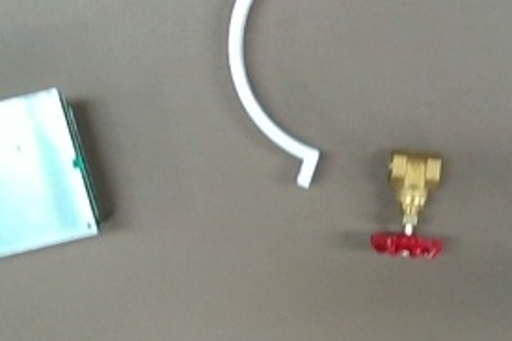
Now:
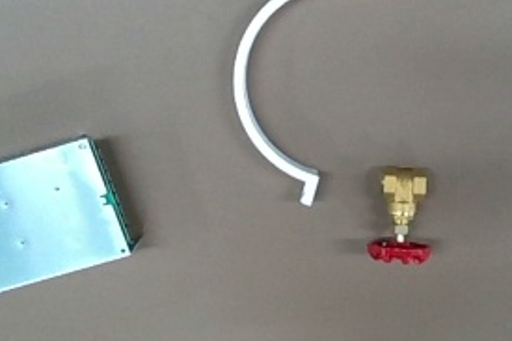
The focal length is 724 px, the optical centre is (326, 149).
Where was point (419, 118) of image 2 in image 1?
[435, 95]
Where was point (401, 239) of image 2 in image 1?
[409, 231]
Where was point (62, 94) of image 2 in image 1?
[34, 45]
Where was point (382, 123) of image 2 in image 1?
[393, 99]
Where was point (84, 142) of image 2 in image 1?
[54, 94]
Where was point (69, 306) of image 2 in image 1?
[24, 293]
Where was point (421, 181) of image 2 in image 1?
[435, 165]
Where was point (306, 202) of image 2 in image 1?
[303, 183]
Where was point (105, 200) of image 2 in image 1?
[73, 165]
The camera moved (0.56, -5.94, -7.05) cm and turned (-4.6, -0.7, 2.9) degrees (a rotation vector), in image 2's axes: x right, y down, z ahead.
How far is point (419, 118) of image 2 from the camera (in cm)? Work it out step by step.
Same point in image 1: (435, 95)
Lens distortion: small
With the camera's turn undone = (435, 95) rotated by (4.6, 0.7, -2.9) degrees = (441, 30)
Parallax in y = 30 - 118 = -88 px
Pixels from centre = 30 - 149 = -119 px
Depth = (focal length * move down - pixels from centre * move ahead) / parallax = (724 * (-5.94) - (-119) * (-7.05)) / (-88) = (-4300.56 - 838.95) / (-88) = -5139.51 / (-88) = 58.4 cm
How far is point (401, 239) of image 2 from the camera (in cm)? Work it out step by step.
Same point in image 1: (409, 231)
Lens distortion: small
With the camera's turn undone = (409, 231) rotated by (4.6, 0.7, -2.9) degrees = (420, 168)
Parallax in y = 168 - 239 = -71 px
Pixels from centre = 168 - 149 = 19 px
Depth = (focal length * move down - pixels from centre * move ahead) / parallax = (724 * (-5.94) - 19 * (-7.05)) / (-71) = (-4300.56 - (-133.95)) / (-71) = -4166.61 / (-71) = 58.7 cm
